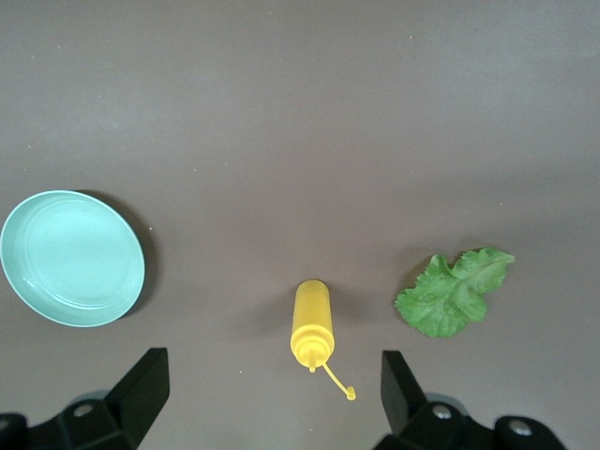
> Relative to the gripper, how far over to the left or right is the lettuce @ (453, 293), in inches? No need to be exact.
9 right
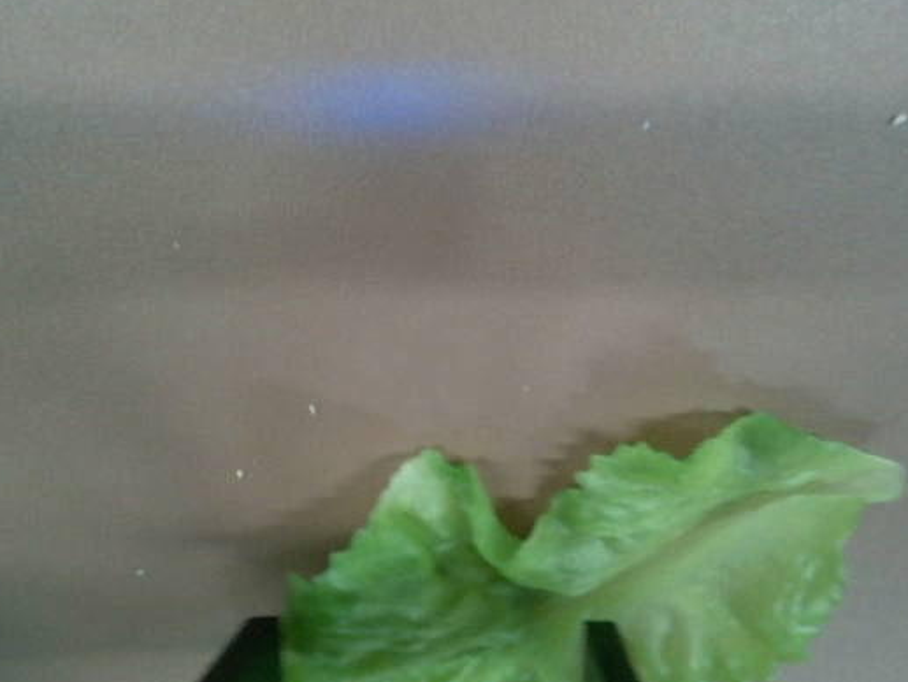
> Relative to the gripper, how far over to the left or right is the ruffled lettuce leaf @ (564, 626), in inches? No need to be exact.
1 right
